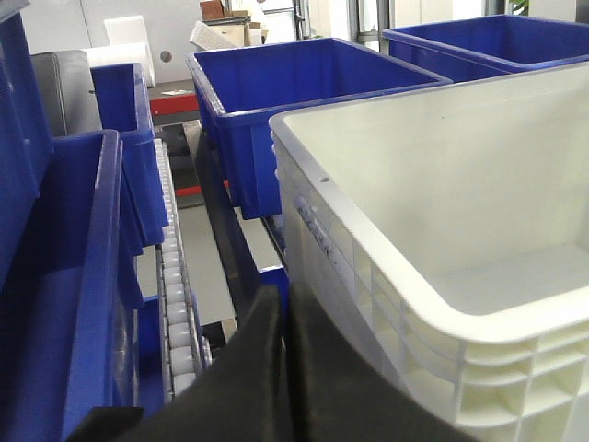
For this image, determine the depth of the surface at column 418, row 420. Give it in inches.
2.5 inches
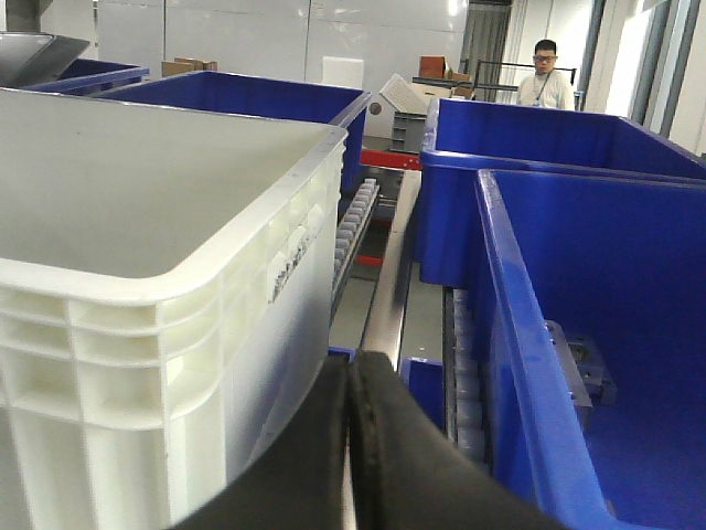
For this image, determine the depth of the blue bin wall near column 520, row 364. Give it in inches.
10.4 inches
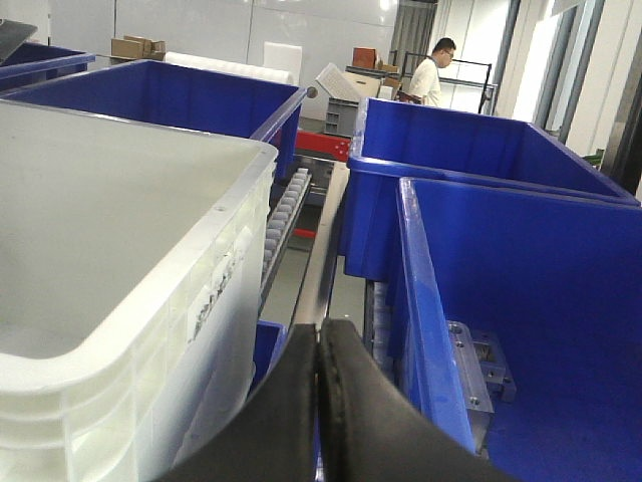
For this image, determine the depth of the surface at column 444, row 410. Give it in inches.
9.7 inches
